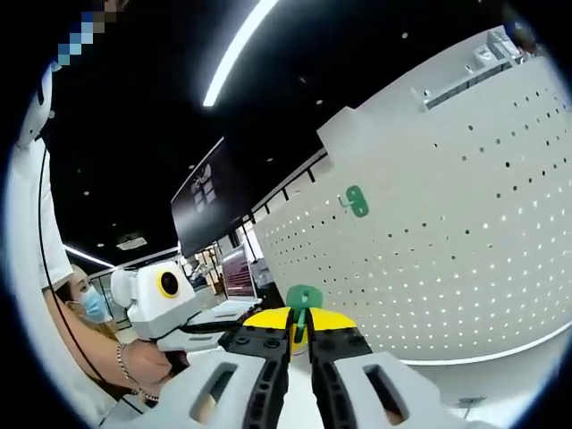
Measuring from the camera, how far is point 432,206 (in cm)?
17.8

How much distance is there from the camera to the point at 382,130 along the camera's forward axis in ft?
7.658

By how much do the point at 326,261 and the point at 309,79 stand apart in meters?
2.664

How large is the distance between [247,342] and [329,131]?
319.0cm

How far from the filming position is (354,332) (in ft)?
0.248

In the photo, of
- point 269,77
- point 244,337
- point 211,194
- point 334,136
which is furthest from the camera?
point 334,136

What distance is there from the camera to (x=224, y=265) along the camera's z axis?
0.937 meters

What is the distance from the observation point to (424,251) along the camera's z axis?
0.195 m

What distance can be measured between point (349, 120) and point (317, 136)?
836 millimetres

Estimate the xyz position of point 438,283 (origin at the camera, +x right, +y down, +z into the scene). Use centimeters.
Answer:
(18.3, 8.3, 18.4)

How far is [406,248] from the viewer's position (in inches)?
8.41

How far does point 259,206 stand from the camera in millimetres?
4913

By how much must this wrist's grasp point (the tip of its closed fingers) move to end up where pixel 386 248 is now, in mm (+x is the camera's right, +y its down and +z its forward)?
(111, -17, 108)

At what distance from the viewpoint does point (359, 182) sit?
0.243 meters

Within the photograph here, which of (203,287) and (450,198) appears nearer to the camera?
(450,198)

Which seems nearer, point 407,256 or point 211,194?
point 407,256

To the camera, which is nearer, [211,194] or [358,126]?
[211,194]

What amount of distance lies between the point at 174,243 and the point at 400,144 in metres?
6.110

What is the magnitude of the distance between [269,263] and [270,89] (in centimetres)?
249.5

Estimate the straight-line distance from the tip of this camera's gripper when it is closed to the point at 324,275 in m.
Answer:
0.219

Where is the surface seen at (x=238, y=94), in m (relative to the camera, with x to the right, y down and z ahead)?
(-0.771, -1.647, 1.997)

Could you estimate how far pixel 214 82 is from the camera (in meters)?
1.268

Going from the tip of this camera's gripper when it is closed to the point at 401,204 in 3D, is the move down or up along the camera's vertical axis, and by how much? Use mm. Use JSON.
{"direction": "up", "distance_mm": 74}

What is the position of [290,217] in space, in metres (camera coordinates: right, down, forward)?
(-0.012, -0.004, 0.369)

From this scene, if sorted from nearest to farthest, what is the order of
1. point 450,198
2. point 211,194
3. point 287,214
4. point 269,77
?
point 450,198, point 287,214, point 211,194, point 269,77

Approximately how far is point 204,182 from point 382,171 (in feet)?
2.418

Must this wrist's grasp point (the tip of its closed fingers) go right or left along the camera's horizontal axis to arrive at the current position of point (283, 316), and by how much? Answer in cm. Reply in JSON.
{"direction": "left", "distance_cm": 1.8}
